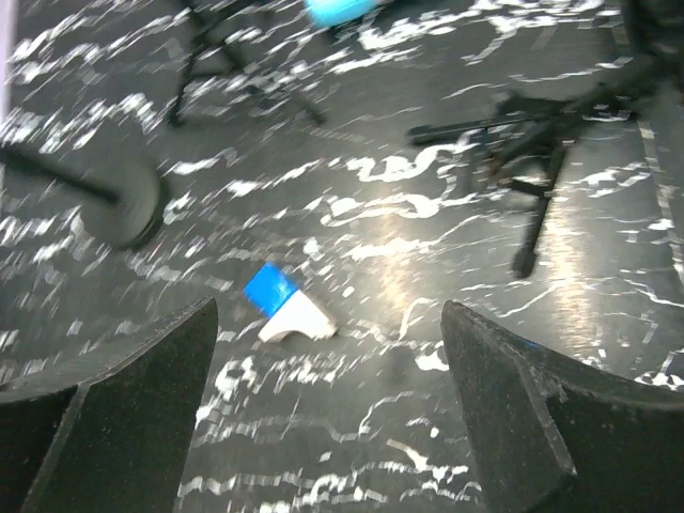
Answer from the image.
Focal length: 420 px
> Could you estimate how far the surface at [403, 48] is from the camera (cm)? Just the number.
40.3
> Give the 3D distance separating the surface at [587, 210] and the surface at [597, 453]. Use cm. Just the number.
32.2
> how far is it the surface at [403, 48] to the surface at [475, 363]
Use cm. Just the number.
37.0
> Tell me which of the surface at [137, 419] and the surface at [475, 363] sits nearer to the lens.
surface at [137, 419]
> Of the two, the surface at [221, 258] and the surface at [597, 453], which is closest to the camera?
surface at [597, 453]
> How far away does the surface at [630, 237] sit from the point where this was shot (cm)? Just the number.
32.2
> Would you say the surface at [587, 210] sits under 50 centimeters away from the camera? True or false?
True.
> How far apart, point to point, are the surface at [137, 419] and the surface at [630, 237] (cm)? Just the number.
36.2
